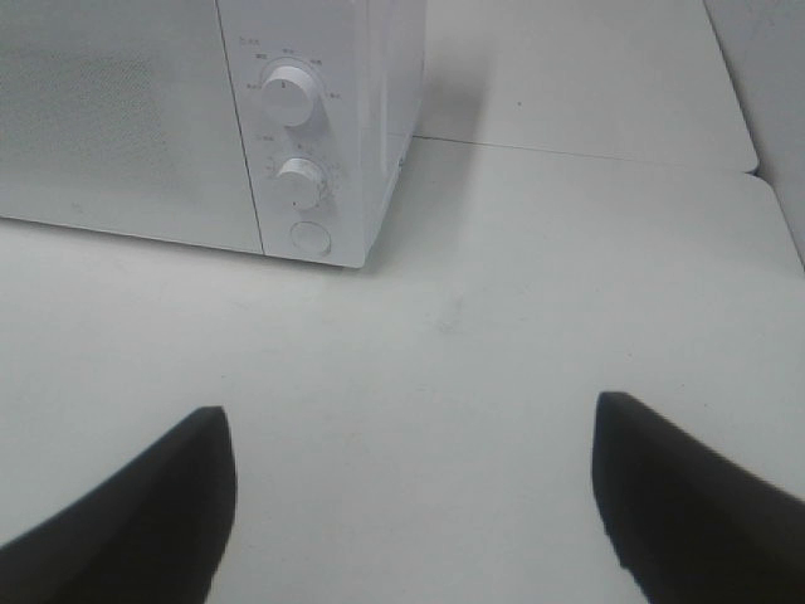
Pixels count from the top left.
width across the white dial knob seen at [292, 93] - 3.6 cm.
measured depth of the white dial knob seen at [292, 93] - 42.5 cm.
